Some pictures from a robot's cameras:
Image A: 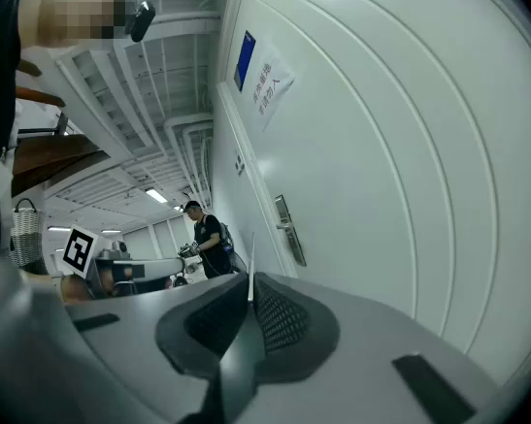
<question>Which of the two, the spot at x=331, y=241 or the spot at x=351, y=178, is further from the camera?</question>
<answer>The spot at x=331, y=241.</answer>
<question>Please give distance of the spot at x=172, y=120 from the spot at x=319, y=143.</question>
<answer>1474 mm.</answer>
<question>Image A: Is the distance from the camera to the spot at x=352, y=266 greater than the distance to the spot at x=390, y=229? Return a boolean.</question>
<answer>True</answer>
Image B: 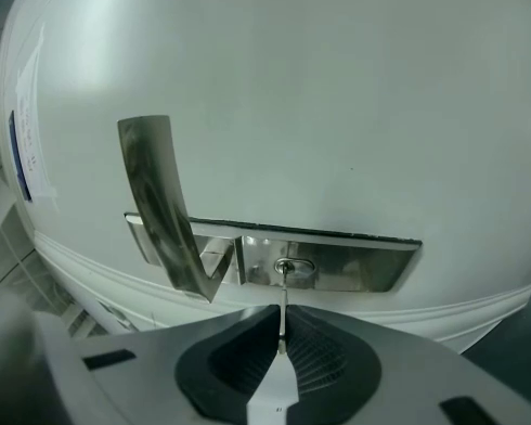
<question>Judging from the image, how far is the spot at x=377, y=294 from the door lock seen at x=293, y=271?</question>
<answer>122 mm.</answer>
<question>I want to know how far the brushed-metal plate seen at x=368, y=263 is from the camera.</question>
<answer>134 mm.</answer>
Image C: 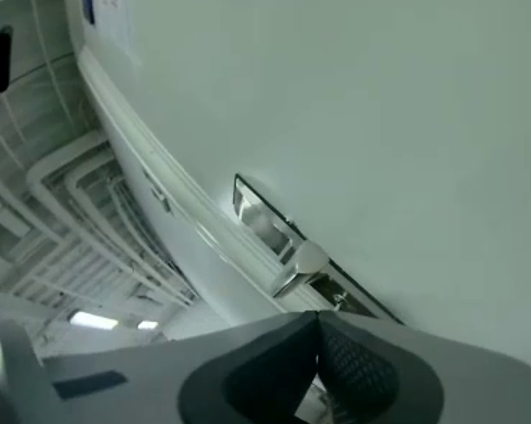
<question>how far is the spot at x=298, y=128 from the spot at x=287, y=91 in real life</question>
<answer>34 mm.</answer>
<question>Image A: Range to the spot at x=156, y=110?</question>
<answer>1161 mm.</answer>
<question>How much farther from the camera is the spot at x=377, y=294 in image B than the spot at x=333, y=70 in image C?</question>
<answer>31 mm.</answer>
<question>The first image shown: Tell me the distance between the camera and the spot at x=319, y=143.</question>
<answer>374 mm.</answer>
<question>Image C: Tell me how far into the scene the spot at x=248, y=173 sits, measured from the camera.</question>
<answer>287 mm.</answer>
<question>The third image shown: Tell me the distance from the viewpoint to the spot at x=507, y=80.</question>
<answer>57 mm.</answer>
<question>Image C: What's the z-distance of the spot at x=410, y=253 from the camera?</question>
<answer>174 mm.</answer>
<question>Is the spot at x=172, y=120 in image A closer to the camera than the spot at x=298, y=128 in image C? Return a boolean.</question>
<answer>False</answer>
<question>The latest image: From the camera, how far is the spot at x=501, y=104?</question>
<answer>66 mm.</answer>
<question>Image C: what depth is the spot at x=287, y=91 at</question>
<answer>170 mm.</answer>
